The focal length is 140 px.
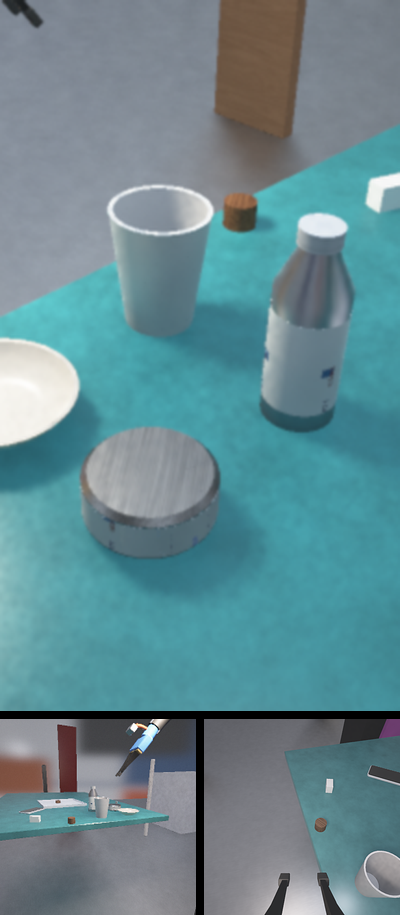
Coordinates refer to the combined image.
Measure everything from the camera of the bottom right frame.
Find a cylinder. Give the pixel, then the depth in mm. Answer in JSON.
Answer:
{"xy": [320, 824], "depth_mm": 399}

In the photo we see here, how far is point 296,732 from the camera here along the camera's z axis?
2069 mm

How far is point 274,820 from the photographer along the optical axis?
119.0 cm

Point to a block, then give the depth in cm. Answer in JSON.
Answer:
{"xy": [329, 785], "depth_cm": 48.8}

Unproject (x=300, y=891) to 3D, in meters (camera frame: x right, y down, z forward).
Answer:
(-0.008, 0.457, 0.882)

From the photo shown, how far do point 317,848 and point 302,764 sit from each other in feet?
1.227

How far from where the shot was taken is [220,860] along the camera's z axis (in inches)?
39.24

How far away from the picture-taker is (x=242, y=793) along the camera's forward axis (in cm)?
136.8

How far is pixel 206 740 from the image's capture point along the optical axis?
1.962m

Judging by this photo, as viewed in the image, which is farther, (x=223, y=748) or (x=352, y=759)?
(x=223, y=748)

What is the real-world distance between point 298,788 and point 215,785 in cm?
127.0

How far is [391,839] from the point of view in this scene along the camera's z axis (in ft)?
1.316

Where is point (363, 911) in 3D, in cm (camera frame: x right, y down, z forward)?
(12.8, 19.8, 30.4)

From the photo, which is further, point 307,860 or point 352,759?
point 307,860

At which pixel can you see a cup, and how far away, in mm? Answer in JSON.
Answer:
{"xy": [383, 876], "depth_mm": 314}

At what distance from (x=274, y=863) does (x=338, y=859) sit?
708 millimetres

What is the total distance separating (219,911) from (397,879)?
95.2 centimetres

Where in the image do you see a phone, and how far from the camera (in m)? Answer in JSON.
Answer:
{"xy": [389, 776], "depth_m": 0.545}

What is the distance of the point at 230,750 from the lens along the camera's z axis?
5.958ft

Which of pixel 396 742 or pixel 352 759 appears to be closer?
pixel 352 759

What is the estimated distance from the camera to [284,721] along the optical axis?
7.537 ft
